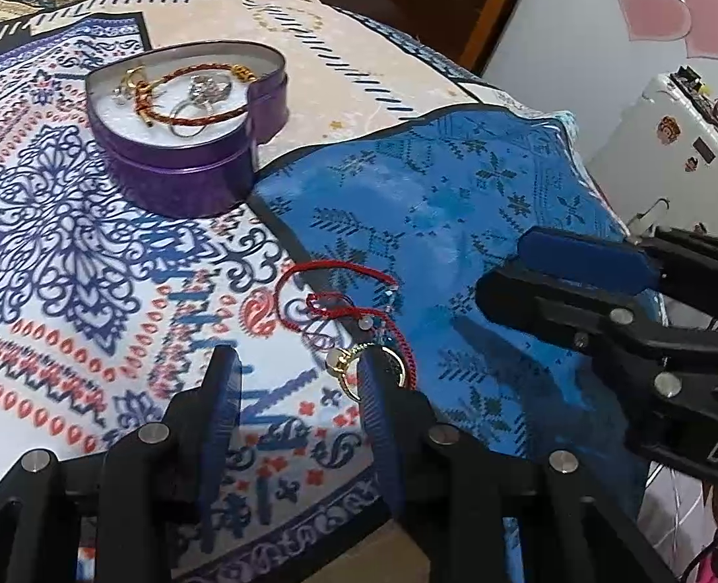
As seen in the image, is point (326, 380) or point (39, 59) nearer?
point (326, 380)

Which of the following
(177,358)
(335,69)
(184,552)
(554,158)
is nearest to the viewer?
(184,552)

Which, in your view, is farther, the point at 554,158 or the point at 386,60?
the point at 386,60

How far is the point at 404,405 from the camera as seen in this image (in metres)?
0.095

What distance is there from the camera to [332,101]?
8.09 inches

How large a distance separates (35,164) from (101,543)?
17.5 centimetres

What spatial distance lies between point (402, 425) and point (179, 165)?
0.364 feet

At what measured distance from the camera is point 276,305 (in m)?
0.138

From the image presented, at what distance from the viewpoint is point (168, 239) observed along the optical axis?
0.461 ft

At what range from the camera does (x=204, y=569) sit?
79mm

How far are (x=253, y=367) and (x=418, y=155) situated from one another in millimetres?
119

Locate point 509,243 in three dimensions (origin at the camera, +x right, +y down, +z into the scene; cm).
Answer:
(6.8, -2.0, 17.2)

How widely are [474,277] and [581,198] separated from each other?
0.321 ft

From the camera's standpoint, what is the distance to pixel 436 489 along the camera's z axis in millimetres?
71

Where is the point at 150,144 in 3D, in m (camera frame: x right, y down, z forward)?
(-0.072, -0.051, 0.121)

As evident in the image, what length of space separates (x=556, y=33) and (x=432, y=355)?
1131mm

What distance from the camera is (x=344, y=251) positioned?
15.4 centimetres

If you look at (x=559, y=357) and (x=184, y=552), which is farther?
(x=559, y=357)

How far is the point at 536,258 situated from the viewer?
138 millimetres

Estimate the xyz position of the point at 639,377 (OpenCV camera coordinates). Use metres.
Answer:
(0.072, 0.023, 0.083)

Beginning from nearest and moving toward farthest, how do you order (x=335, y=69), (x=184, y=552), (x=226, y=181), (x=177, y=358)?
1. (x=184, y=552)
2. (x=177, y=358)
3. (x=226, y=181)
4. (x=335, y=69)

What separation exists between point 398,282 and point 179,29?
23.7 cm

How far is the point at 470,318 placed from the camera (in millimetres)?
151
